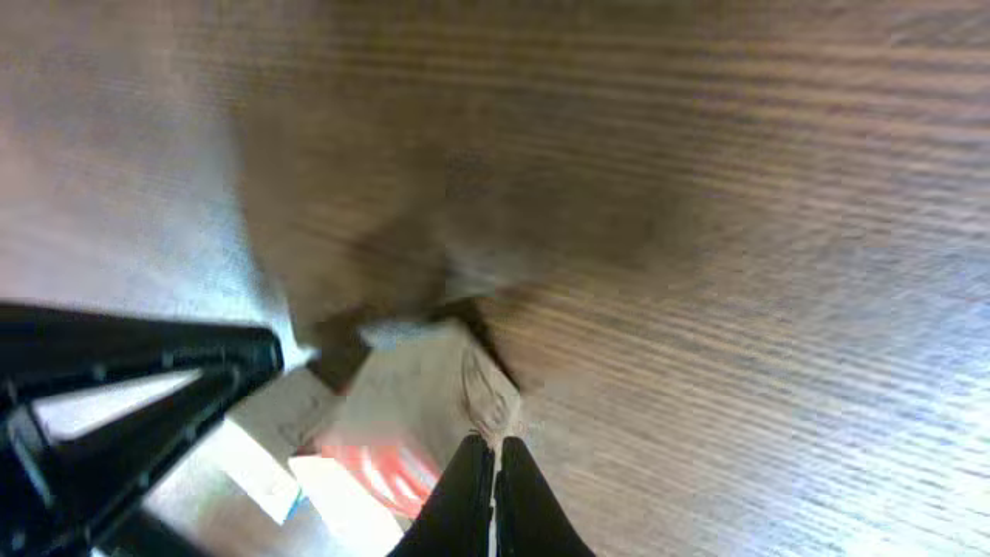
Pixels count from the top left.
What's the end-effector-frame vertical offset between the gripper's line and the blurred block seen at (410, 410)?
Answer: 0.004 m up
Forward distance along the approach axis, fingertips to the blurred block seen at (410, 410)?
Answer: 0.010 m
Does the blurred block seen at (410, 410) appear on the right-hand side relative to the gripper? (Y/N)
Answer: N
